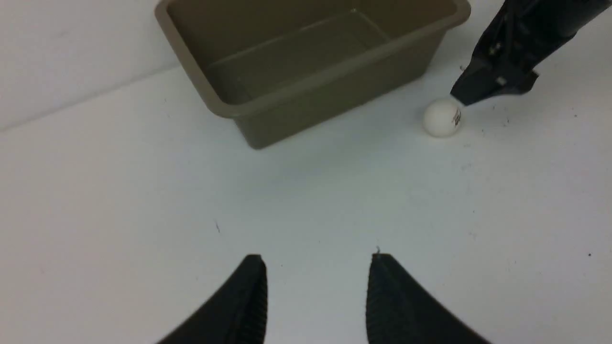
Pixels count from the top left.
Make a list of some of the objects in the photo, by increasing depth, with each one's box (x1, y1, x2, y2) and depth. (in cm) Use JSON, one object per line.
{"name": "white ball", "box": [423, 99, 461, 138], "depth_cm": 46.6}
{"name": "brown plastic bin", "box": [156, 0, 470, 149], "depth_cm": 55.4}

